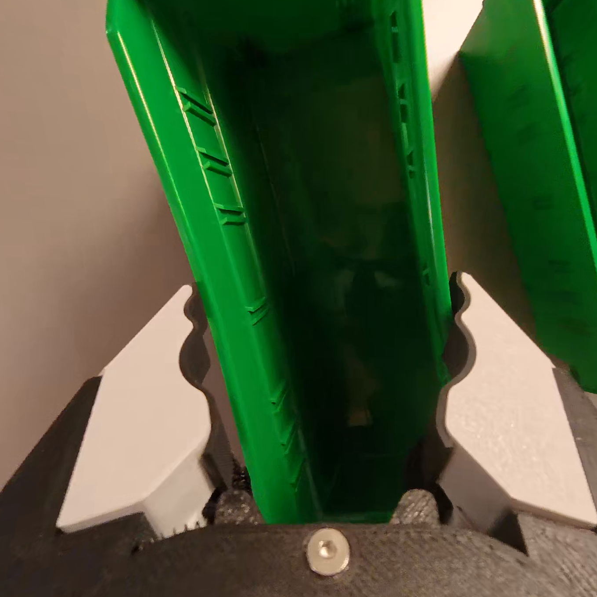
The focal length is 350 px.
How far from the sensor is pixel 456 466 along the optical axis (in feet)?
0.210

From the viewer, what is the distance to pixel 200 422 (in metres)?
0.075

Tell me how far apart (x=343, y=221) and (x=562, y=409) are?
16.0 centimetres

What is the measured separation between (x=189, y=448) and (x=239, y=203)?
129mm

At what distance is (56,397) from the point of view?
1.043 feet

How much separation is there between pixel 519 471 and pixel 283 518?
5.26 inches

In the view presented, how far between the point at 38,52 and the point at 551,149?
14.36 inches

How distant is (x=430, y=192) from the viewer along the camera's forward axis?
0.119m

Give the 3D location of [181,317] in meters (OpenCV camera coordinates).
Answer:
(-0.034, 0.006, 0.109)

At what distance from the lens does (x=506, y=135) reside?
0.252m

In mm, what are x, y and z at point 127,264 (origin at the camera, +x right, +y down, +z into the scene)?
(-138, -27, 304)

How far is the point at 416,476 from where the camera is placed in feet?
0.673

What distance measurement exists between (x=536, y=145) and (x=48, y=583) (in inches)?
11.39

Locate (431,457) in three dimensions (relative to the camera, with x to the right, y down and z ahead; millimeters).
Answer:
(29, 34, 73)

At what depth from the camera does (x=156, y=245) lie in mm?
302

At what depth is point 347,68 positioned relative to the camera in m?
0.194

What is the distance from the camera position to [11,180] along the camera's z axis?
29.8 cm
